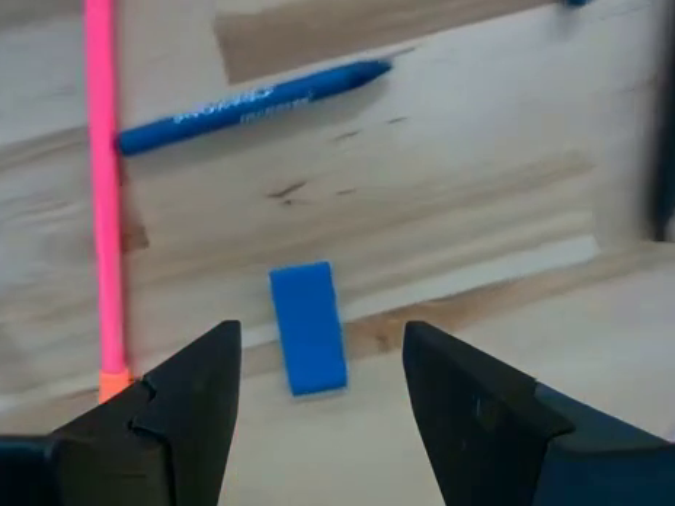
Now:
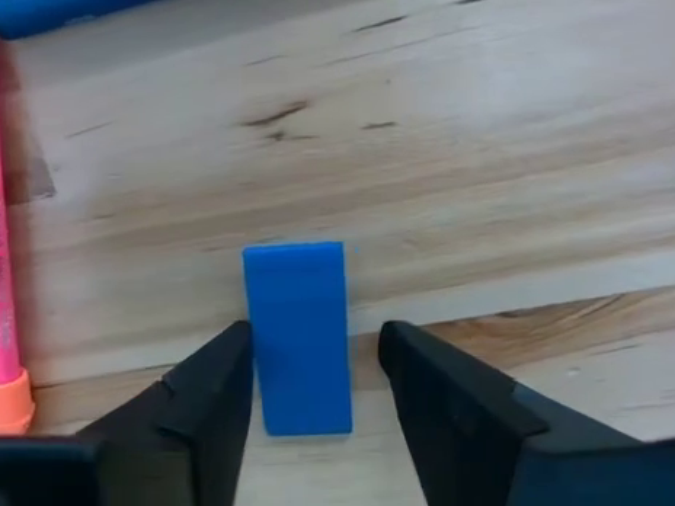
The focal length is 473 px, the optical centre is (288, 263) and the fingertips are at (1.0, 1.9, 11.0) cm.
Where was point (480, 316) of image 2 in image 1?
[421, 302]
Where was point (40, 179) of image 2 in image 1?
[139, 237]
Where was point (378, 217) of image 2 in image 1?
[351, 245]
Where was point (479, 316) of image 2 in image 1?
[421, 302]
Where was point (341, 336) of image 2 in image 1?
[335, 324]
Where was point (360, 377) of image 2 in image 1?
[350, 351]
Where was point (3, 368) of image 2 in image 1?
[116, 363]
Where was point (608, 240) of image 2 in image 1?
[495, 247]
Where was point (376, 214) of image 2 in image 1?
[349, 244]
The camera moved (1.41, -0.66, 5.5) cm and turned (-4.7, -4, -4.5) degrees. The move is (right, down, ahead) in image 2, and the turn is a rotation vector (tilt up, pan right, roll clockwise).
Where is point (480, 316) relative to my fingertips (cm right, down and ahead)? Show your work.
Same point in image 1: (421, 302)
Lens distortion: small
Without the rotation = (421, 302) rotated by (4.7, 4, 4.5) degrees = (455, 275)
Shift in y = 275 - 316 = -41 px
Pixels from centre = 275 - 263 = 12 px
Depth = (focal length · move down - pixels from centre · move ahead) / shift = (473 · (-0.66) - 12 · 5.5) / (-41) = (-312.18 - 66) / (-41) = -378.18 / (-41) = 9.2 cm
Right of the camera = (x - centre x) · depth / focal length = (480 - 288) · 9.2 / 473 = 3.7 cm
Down from the camera = (y - centre y) · depth / focal length = (316 - 263) · 9.2 / 473 = 1.0 cm
From the fingertips = (right, down, depth) - fingertips = (3.7, 1.0, 9.2) - (1.0, 1.9, 11.0) = (2.7, -0.9, -1.8) cm
If I closed now, would that point be between the fingertips? maybe
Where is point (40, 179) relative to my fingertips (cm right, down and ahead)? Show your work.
Same point in image 1: (139, 237)
Lens distortion: small
Without the rotation = (139, 237) rotated by (4.7, 4, 4.5) degrees = (177, 188)
Shift in x = 177 - 40 = 137 px
Pixels from centre = 177 - 288 = -111 px
Depth = (focal length · move right - pixels from centre · move ahead) / shift = (473 · 1.41 - (-111) · 5.5) / 137 = (666.93 - (-610.5)) / 137 = 1277.43 / 137 = 9.3 cm
Right of the camera = (x - centre x) · depth / focal length = (40 - 288) · 9.3 / 473 = -4.9 cm
Down from the camera = (y - centre y) · depth / focal length = (179 - 263) · 9.3 / 473 = -1.7 cm
From the fingertips = (right, down, depth) - fingertips = (-4.9, -1.7, 9.3) - (1.0, 1.9, 11.0) = (-5.9, -3.6, -1.7) cm
If I closed now, would that point be between the fingertips? no
